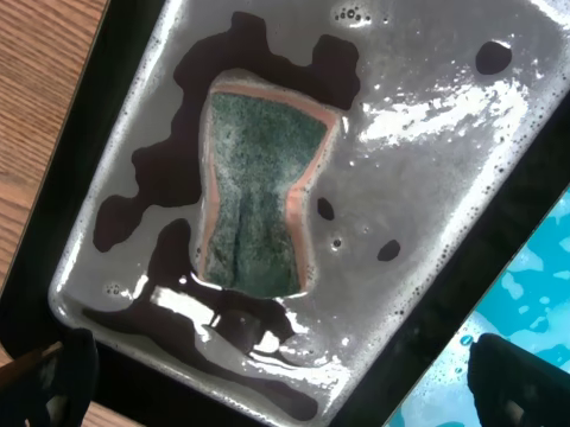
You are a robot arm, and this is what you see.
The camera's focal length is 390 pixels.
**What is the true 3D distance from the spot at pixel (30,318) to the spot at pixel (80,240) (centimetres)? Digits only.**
4.7

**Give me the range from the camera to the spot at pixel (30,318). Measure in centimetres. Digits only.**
19.6

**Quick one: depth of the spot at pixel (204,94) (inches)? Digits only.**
7.1

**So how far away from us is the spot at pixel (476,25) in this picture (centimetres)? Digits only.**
16.6

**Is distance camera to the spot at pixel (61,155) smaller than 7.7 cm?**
No.

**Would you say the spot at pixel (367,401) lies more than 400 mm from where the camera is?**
No.

